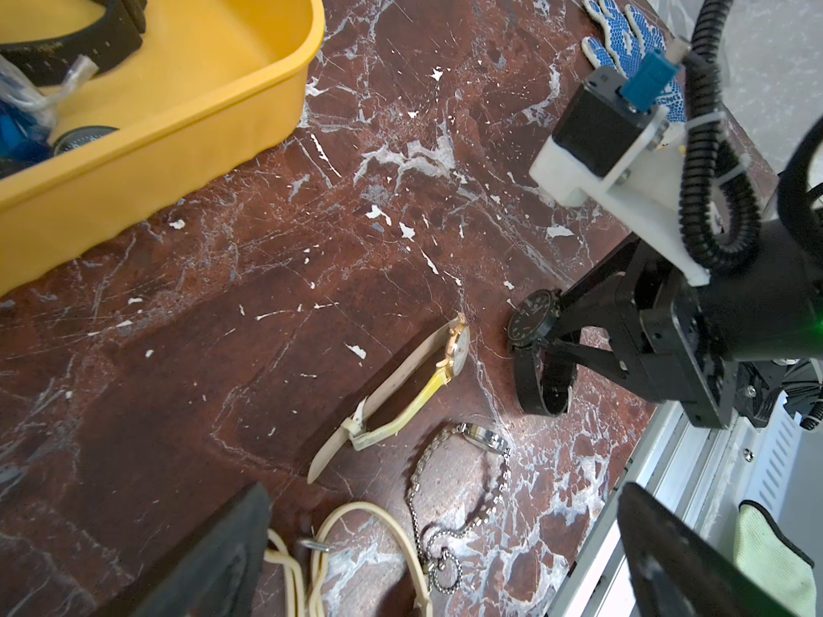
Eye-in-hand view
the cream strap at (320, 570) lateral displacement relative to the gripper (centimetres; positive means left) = 5.5
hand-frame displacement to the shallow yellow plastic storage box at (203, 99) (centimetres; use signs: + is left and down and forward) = [9.9, -9.5, 9.9]
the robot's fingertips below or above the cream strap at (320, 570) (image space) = above
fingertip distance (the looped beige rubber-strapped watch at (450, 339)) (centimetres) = 10.8
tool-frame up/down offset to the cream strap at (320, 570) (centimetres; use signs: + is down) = 7.6
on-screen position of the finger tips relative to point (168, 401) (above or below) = below
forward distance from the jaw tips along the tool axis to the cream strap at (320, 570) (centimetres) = 2.3
